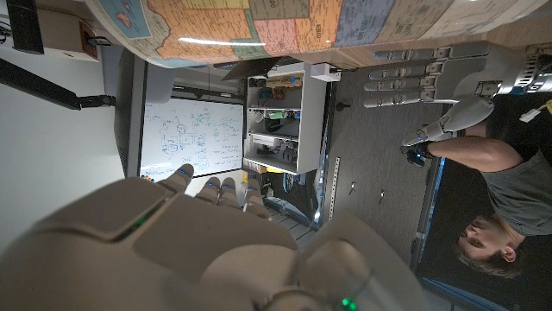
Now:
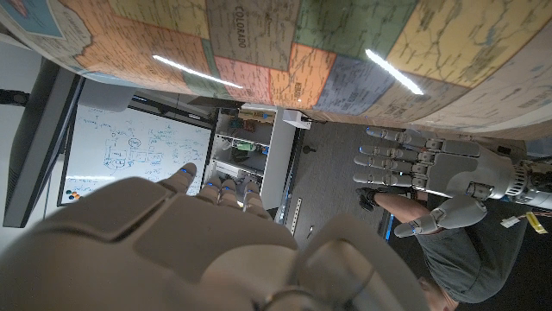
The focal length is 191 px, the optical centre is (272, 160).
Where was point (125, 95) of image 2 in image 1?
[167, 87]
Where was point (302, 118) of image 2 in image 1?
[330, 70]
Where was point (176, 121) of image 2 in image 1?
[211, 102]
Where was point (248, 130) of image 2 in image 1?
[278, 98]
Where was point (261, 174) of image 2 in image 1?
[296, 139]
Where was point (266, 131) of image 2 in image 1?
[296, 95]
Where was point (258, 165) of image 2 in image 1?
[292, 131]
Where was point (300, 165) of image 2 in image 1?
[335, 123]
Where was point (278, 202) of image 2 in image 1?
[316, 164]
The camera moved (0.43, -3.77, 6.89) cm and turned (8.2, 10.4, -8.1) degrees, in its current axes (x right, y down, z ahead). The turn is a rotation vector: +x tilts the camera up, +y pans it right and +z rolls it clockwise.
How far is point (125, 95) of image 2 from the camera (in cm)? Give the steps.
Same point in image 1: (167, 87)
Lens distortion: small, but non-square pixels can throw off triangulation
Depth ≈ 131.4 cm
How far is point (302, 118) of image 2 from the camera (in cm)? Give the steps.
Same point in image 1: (330, 70)
Lens distortion: small, but non-square pixels can throw off triangulation
Depth ≈ 82.1 cm
